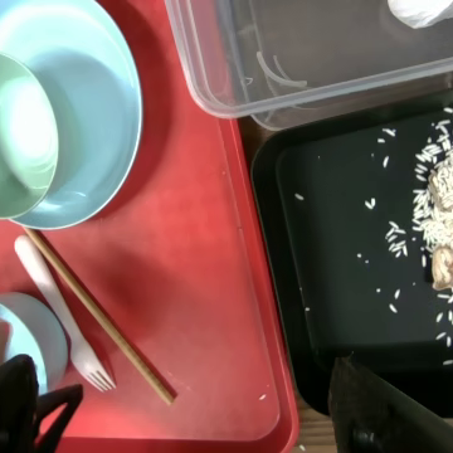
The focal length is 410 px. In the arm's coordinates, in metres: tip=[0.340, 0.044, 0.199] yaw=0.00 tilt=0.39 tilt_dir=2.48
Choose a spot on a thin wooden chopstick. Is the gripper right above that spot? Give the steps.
Thin wooden chopstick: pixel (58, 266)
Going straight down, the gripper lands at: (271, 229)
Offset right in the image ≈ -0.181 m
Offset up in the image ≈ -0.048 m
Image right, in the arm's axes = (cos(yaw), sin(yaw)) = (cos(0.00), sin(0.00)) = (1.000, 0.000)
Image up, in the arm's axes = (-sin(yaw), cos(yaw)) = (0.000, 1.000)
Move = offset right × image right + offset up × image up = -0.181 × (1.000, 0.000) + (-0.048) × (0.000, 1.000) = (-0.181, -0.048) m
Goal = tip + move = (0.340, 0.044) + (-0.181, -0.048) = (0.159, -0.004) m
Length of the move = √((-0.181)² + (-0.048)²) = 0.187 m
Lined up (within 0.02 m)? 0.187 ≥ 0.02, so no
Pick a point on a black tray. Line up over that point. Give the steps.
Black tray: pixel (316, 164)
Going straight down, the gripper lands at: (271, 229)
Offset right in the image ≈ 0.025 m
Offset up in the image ≈ 0.041 m
Image right, in the arm's axes = (cos(yaw), sin(yaw)) = (cos(0.00), sin(0.00)) = (1.000, 0.000)
Image up, in the arm's axes = (-sin(yaw), cos(yaw)) = (0.000, 1.000)
Move = offset right × image right + offset up × image up = 0.025 × (1.000, 0.000) + 0.041 × (0.000, 1.000) = (0.025, 0.041) m
Goal = tip + move = (0.340, 0.044) + (0.025, 0.041) = (0.365, 0.085) m
Length of the move = √(0.025² + 0.041²) = 0.048 m
Lined up to begin with (within 0.02 m)? 0.048 ≥ 0.02, so no
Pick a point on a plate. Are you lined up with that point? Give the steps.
Plate: pixel (58, 35)
Going straight down, the gripper lands at: (271, 229)
Offset right in the image ≈ -0.165 m
Offset up in the image ≈ 0.134 m
Image right, in the arm's axes = (cos(yaw), sin(yaw)) = (cos(0.00), sin(0.00)) = (1.000, 0.000)
Image up, in the arm's axes = (-sin(yaw), cos(yaw)) = (0.000, 1.000)
Move = offset right × image right + offset up × image up = -0.165 × (1.000, 0.000) + 0.134 × (0.000, 1.000) = (-0.165, 0.134) m
Goal = tip + move = (0.340, 0.044) + (-0.165, 0.134) = (0.175, 0.178) m
Length of the move = √((-0.165)² + 0.134²) = 0.213 m
Lined up (within 0.02 m)? 0.213 ≥ 0.02, so no
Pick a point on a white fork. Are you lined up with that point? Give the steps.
White fork: pixel (87, 364)
Going straight down, the gripper lands at: (271, 229)
Offset right in the image ≈ -0.155 m
Offset up in the image ≈ -0.135 m
Image right, in the arm's axes = (cos(yaw), sin(yaw)) = (cos(0.00), sin(0.00)) = (1.000, 0.000)
Image up, in the arm's axes = (-sin(yaw), cos(yaw)) = (0.000, 1.000)
Move = offset right × image right + offset up × image up = -0.155 × (1.000, 0.000) + (-0.135) × (0.000, 1.000) = (-0.155, -0.135) m
Goal = tip + move = (0.340, 0.044) + (-0.155, -0.135) = (0.185, -0.091) m
Length of the move = √((-0.155)² + (-0.135)²) = 0.206 m
Lined up (within 0.02 m)? 0.206 ≥ 0.02, so no
